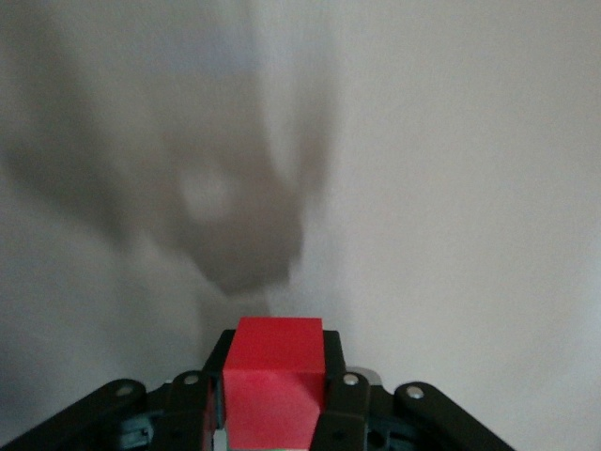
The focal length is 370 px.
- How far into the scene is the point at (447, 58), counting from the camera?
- 15.8 centimetres
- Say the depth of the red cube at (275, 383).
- 11.5 centimetres
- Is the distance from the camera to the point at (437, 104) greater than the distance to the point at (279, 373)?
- yes
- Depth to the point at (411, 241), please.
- 19.9 centimetres
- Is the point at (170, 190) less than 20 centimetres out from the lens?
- yes
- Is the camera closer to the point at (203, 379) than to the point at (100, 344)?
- yes
